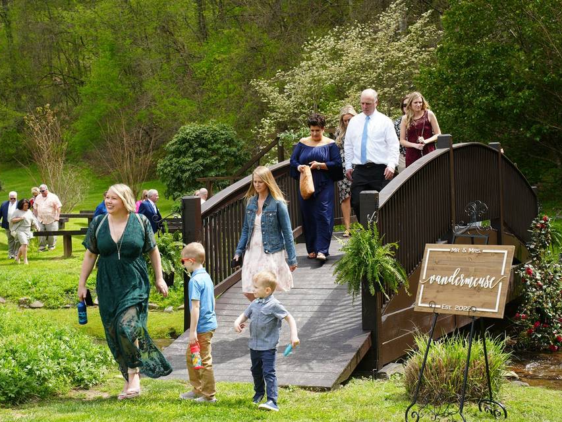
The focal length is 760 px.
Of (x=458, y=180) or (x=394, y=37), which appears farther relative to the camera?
(x=394, y=37)

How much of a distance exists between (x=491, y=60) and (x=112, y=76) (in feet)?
106

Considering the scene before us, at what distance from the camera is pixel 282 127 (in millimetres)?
29521

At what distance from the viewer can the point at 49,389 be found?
6.43 meters

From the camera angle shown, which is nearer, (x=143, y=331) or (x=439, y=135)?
(x=143, y=331)

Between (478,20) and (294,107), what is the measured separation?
7848mm

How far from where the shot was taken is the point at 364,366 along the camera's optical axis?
7.76 meters

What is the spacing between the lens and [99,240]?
20.4ft

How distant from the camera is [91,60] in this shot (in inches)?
2228

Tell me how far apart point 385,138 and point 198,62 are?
33.5 meters

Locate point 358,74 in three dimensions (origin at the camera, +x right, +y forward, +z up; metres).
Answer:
(2.68, 26.28, 4.69)

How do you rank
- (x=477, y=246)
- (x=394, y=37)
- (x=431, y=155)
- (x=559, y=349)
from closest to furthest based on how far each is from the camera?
(x=477, y=246) → (x=431, y=155) → (x=559, y=349) → (x=394, y=37)

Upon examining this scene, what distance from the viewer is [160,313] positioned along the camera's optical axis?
12322mm

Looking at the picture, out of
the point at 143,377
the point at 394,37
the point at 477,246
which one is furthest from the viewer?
the point at 394,37

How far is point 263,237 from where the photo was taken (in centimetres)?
783

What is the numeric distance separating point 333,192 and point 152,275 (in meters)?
3.37

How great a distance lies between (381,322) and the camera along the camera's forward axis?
7799 mm

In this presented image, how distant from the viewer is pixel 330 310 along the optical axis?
8518mm

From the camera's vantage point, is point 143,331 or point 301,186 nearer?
point 143,331

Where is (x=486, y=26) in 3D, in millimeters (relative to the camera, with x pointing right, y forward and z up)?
(6086, 22647, 5453)

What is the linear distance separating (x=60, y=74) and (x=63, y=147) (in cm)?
3275

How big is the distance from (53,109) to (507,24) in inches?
1587

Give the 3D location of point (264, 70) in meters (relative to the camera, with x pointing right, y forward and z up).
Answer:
(-0.76, 34.87, 6.41)
